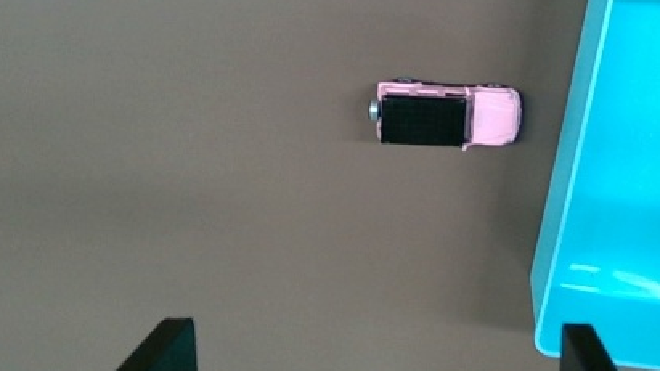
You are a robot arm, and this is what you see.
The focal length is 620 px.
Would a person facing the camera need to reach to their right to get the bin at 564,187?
No
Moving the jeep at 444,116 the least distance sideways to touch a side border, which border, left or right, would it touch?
Right
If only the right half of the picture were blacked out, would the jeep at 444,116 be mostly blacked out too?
Yes
